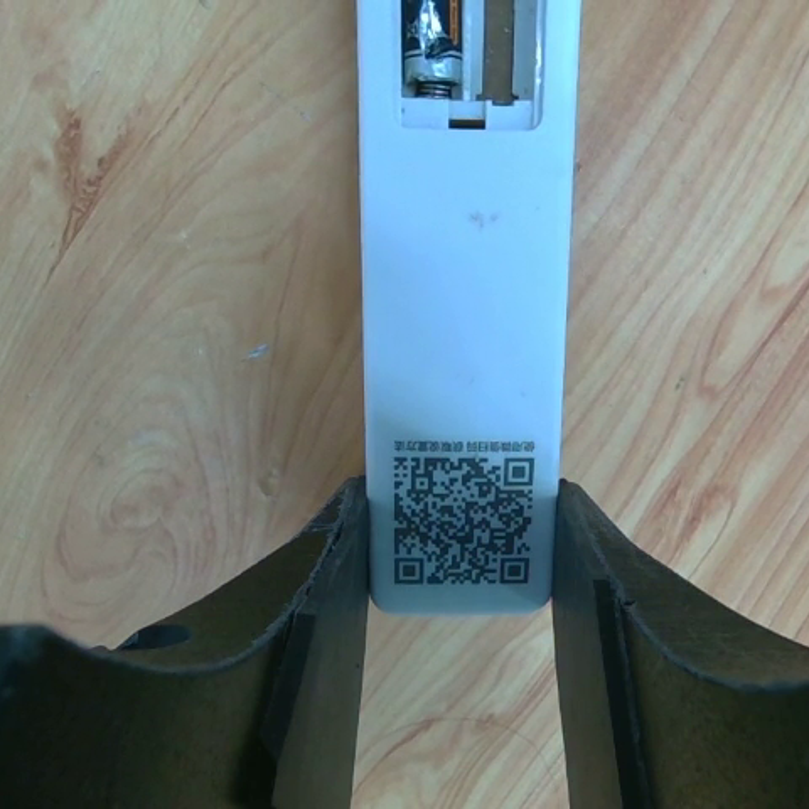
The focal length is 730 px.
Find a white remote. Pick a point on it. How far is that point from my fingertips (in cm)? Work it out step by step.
Where the fingertips would meet: at (464, 497), depth ~ 14.9 cm
White remote: at (466, 63), depth ~ 11.6 cm
Forward = object depth - fingertip depth = 11.6 - 14.9 = -3.3 cm
Right of the fingertips ~ 0.1 cm
Down from the fingertips ~ -7.3 cm
Straight-line distance = sqrt(forward**2 + right**2 + down**2) = sqrt((-3.3)**2 + 0.1**2 + (-7.3)**2) = 8.0 cm
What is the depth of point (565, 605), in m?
0.121
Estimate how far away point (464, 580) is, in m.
0.135
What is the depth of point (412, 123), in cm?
11.7
